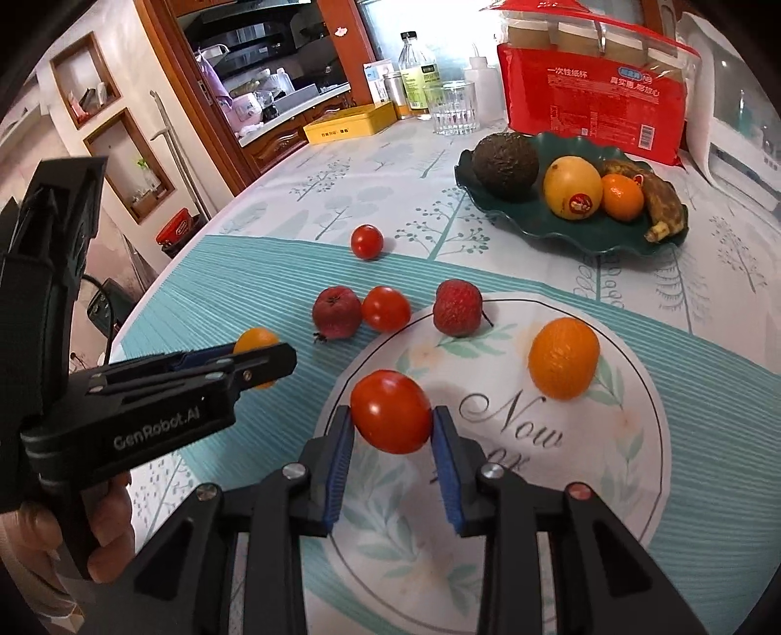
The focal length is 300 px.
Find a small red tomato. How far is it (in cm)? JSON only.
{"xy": [386, 311], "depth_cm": 17.8}
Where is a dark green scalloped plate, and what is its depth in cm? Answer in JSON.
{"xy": [598, 234], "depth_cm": 18.8}
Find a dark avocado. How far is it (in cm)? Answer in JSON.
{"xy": [505, 164], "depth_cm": 20.1}
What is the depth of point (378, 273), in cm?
22.9
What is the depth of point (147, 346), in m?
0.279
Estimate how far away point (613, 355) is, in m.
0.141
